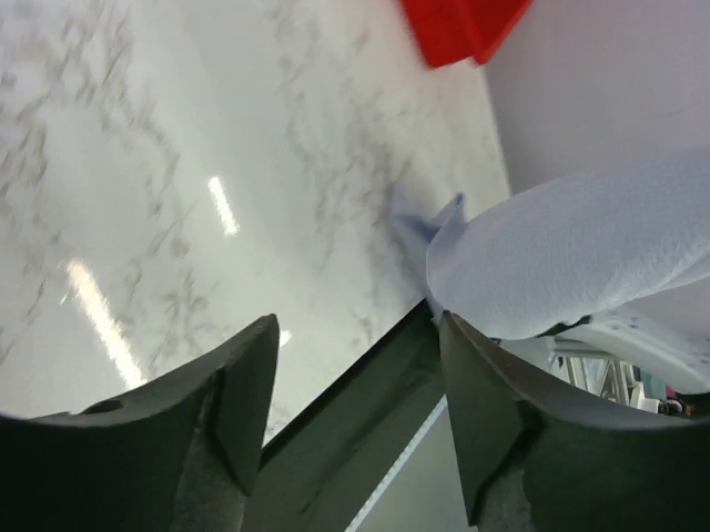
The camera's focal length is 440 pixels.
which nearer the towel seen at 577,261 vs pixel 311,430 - the towel seen at 577,261
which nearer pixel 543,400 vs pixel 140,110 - pixel 543,400
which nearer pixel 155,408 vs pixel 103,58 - pixel 155,408
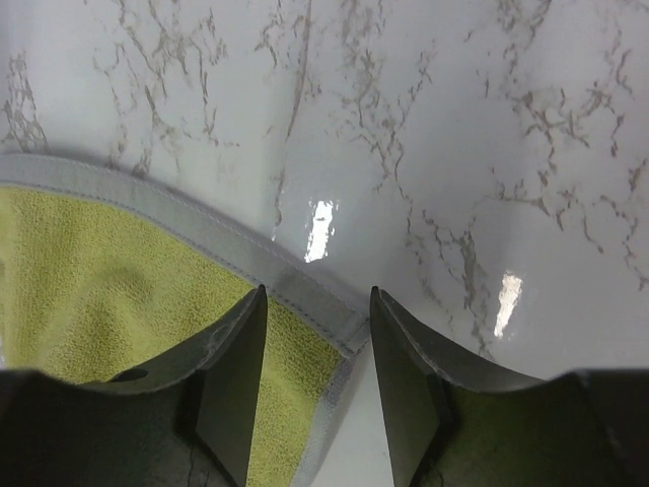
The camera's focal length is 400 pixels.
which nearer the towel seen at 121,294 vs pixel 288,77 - pixel 288,77
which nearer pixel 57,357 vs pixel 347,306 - pixel 347,306
